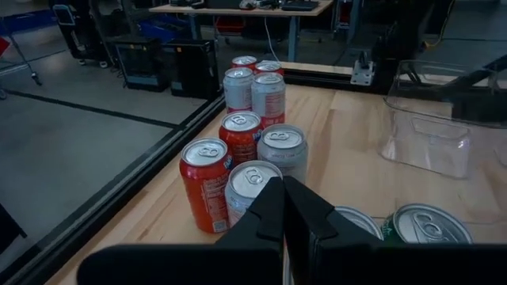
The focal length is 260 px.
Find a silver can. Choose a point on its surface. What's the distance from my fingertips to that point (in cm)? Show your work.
Where the fingertips would meet: pixel (279, 189), depth ~ 11.0 cm
Silver can: pixel (282, 146), depth ~ 30.7 cm
Forward = object depth - fingertip depth = 30.7 - 11.0 = 19.7 cm
Right of the fingertips ~ 2.2 cm
Down from the fingertips ~ -1.8 cm
Straight-line distance = sqrt(forward**2 + right**2 + down**2) = sqrt(19.7**2 + 2.2**2 + (-1.8)**2) = 19.9 cm
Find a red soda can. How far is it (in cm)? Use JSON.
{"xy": [242, 62], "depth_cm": 55.6}
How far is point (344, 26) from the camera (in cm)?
394.0
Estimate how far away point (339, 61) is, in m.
3.118
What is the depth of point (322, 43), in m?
3.737
